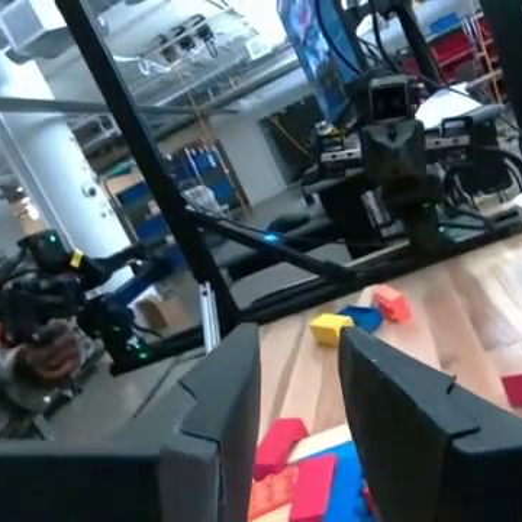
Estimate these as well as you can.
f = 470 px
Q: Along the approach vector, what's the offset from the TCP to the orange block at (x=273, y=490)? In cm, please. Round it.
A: 19
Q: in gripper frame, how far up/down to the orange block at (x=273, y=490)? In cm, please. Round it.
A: down by 24
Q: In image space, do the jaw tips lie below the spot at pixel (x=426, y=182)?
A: yes
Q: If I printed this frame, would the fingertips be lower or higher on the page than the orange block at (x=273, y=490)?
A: higher
